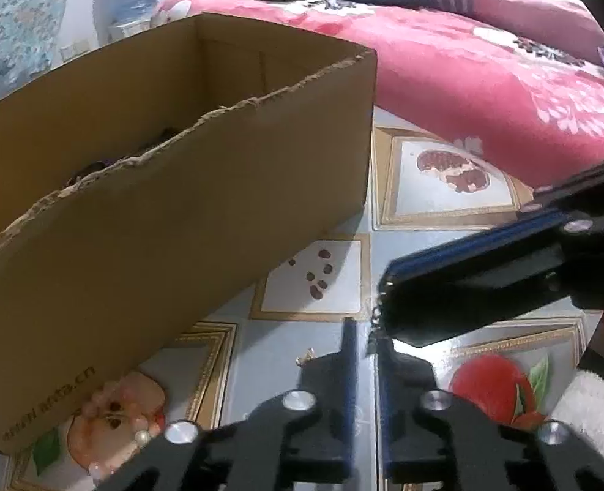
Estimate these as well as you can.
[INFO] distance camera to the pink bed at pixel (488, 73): 35.5cm.
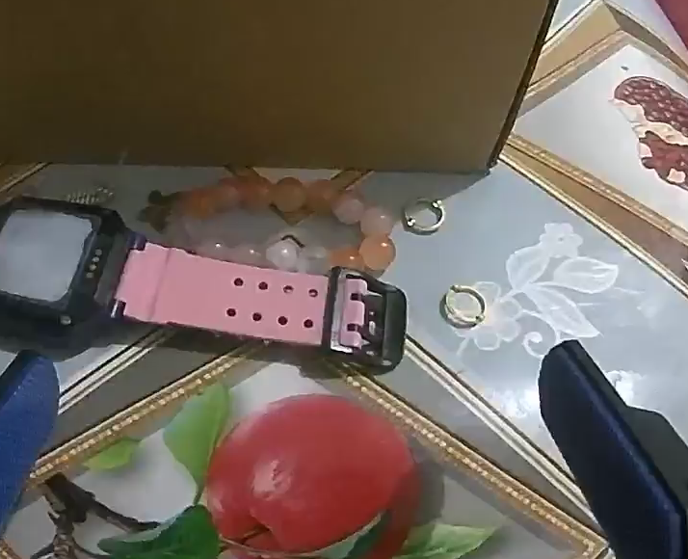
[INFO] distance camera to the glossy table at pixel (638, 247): 18.1cm.
